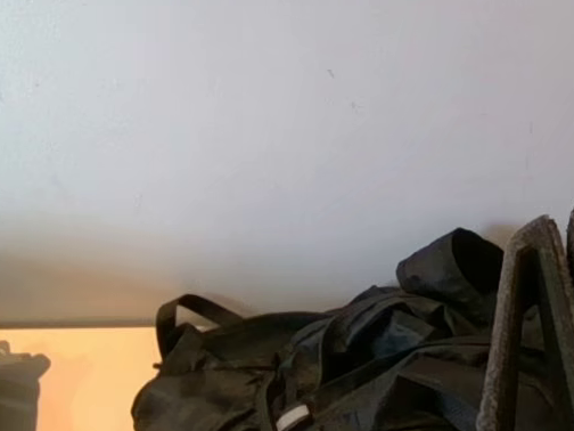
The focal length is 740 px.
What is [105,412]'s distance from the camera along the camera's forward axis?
2.748 ft

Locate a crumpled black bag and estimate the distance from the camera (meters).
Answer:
[302,408], 0.656 meters

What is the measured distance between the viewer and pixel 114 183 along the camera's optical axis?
0.776m

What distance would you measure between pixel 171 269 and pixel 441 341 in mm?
340

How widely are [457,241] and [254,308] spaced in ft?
0.939

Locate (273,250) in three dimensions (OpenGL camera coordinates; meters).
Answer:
(-0.010, -0.038, -0.795)

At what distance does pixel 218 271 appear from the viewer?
83.7 centimetres

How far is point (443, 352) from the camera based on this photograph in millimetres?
609

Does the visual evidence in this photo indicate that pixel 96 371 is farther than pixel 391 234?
Yes

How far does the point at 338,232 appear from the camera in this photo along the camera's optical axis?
75.6 centimetres

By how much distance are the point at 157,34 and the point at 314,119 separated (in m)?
0.141

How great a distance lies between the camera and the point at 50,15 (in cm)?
65.9

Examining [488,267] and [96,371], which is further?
[96,371]

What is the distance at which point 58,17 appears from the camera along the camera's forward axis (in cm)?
65.9

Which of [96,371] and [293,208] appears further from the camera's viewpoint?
[96,371]

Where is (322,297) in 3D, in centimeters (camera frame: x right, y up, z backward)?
(4.2, -9.2, -83.3)

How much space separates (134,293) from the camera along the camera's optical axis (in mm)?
893

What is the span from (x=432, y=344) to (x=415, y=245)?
0.485 ft
